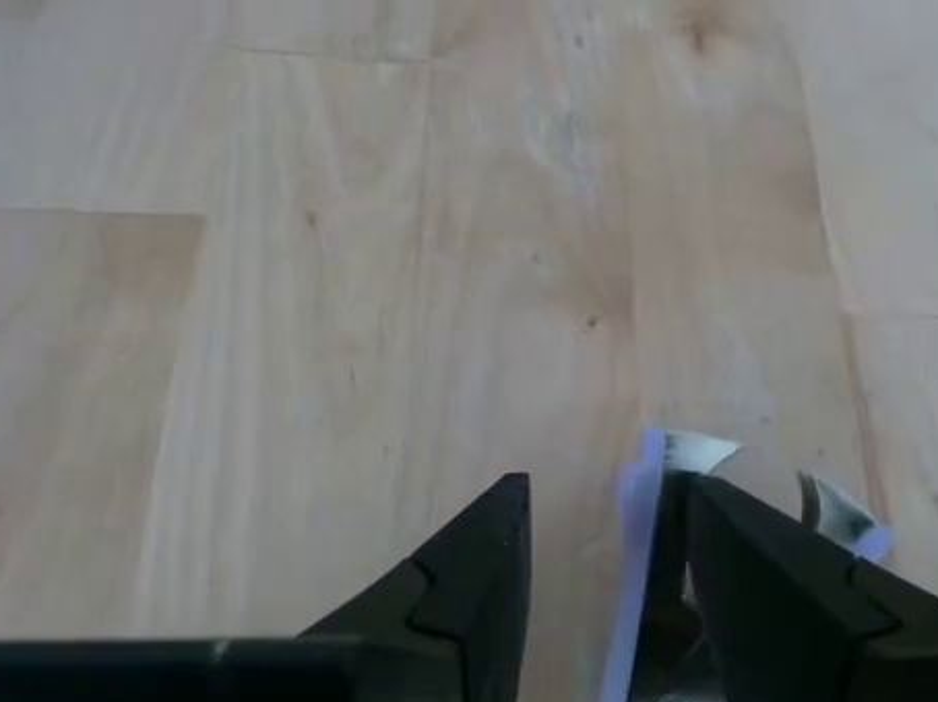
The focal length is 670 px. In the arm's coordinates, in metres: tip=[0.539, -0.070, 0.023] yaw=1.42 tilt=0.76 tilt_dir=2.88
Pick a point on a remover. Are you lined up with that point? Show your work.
Remover: at (645, 541)
Going straight down, the gripper lands at: (586, 517)
Gap right in the picture ≈ 0.010 m
Gap up in the picture ≈ -0.005 m
Picture right, in the arm's axes = (cos(yaw), sin(yaw)) = (cos(1.42), sin(1.42)) = (0.150, 0.989)
Picture up, in the arm's axes = (-sin(yaw), cos(yaw)) = (-0.989, 0.150)
Move = gap right * picture right + gap up * picture up = 0.010 * (0.150, 0.989) + (-0.005) * (-0.989, 0.150) = (0.006, 0.009) m
Goal = tip + move = (0.539, -0.070) + (0.006, 0.009) = (0.545, -0.061) m
Distance to move = sqrt(0.006^2 + 0.009^2) = 0.011 m
Lined up (within 0.02 m)? 0.011 < 0.02, so yes
